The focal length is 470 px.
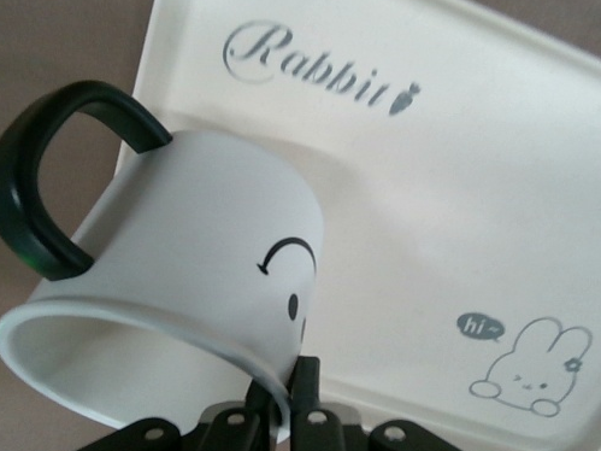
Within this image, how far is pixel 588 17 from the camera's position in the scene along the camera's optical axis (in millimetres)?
194

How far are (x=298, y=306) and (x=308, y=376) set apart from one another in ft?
0.104

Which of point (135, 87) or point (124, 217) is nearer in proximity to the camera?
point (124, 217)

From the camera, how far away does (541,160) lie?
0.216 metres

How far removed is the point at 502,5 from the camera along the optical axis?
0.194m

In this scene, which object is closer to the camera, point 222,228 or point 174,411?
point 222,228

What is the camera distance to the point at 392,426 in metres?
0.113

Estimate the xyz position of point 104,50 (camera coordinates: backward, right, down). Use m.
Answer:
(-0.208, -0.087, -0.077)

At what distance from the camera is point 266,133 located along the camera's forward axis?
8.48 inches

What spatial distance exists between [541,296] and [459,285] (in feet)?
0.148

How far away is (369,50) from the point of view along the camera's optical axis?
20.0cm

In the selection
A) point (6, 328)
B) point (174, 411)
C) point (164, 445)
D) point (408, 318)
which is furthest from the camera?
point (408, 318)

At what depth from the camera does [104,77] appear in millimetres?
212

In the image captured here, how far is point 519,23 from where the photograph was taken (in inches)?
7.74

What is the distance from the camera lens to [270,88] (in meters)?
0.208

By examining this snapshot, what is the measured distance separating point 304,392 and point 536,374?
0.187 meters

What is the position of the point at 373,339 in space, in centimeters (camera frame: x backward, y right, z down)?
(-25.6, 4.1, 6.3)

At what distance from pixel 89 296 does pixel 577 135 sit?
212 millimetres

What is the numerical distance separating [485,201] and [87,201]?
0.645 feet

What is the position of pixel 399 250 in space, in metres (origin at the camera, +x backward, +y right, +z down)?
(-0.236, 0.050, 0.013)

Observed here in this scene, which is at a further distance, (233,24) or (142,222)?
(233,24)

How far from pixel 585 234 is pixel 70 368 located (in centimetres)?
24.0

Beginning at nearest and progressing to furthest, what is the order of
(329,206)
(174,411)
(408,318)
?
1. (174,411)
2. (329,206)
3. (408,318)
